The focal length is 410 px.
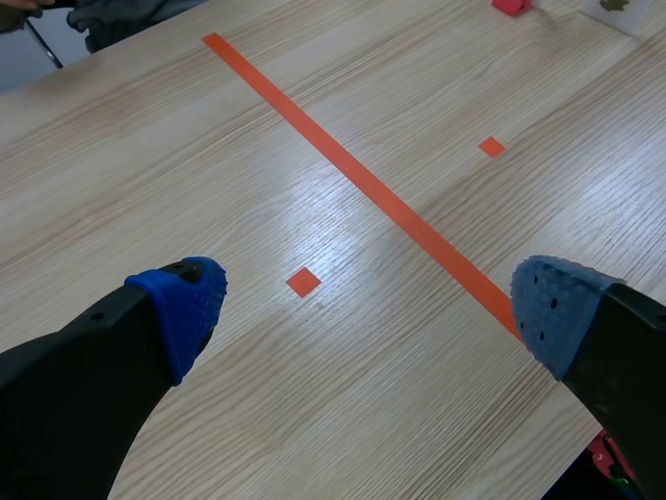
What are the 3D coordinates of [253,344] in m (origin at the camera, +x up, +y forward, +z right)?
(-0.062, 0.294, -0.060)

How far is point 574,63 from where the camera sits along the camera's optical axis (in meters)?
0.409

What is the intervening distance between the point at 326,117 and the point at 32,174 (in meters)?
0.279

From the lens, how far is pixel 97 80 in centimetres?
43.0

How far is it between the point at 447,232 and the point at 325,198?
10.5 centimetres

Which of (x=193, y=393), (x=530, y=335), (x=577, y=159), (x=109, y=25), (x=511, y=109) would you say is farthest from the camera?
(x=109, y=25)

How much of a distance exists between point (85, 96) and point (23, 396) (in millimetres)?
459

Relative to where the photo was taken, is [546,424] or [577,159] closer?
[546,424]

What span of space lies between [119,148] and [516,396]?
0.397 meters

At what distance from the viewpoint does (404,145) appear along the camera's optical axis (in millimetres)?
370

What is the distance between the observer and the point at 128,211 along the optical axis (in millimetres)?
352

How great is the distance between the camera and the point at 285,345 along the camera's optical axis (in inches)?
11.52

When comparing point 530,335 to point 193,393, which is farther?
point 193,393

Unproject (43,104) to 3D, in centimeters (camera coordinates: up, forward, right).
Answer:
(15.8, 41.8, -30.3)

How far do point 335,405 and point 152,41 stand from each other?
43.9cm

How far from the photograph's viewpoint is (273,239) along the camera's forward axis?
333 millimetres

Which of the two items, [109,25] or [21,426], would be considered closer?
[21,426]

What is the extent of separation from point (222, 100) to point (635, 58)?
417 millimetres

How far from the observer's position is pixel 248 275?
1.047ft

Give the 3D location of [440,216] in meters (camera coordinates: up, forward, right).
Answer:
(0.034, 0.335, 0.085)

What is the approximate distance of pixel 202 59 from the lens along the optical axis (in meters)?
0.436

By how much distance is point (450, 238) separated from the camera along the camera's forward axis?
0.326 meters

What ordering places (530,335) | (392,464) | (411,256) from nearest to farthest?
1. (530,335)
2. (392,464)
3. (411,256)
